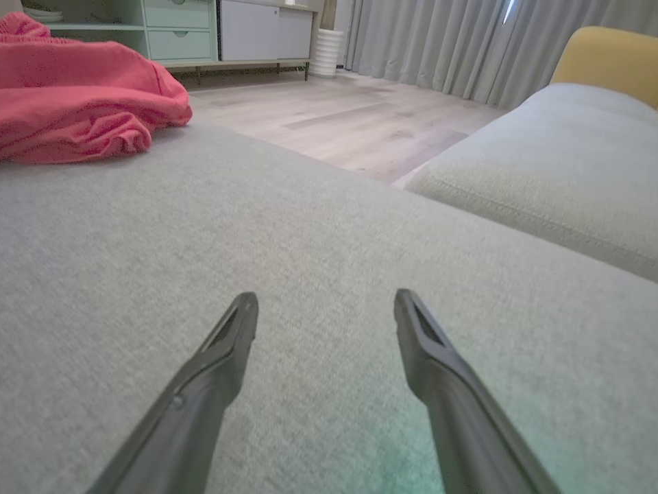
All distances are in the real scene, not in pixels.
range the spot at pixel 365,53 to the spot at pixel 31,390: 162.0 in
spatial distance the spot at pixel 408,334 to the spot at pixel 413,151: 67.9 in
camera depth of the spot at pixel 31,390: 4.1 in
the spot at pixel 408,334 distance to camera: 3.5 in
the spot at pixel 116,222 z-depth: 7.4 in
front-most of the spot at pixel 388,123, the spot at pixel 365,53: the spot at pixel 388,123
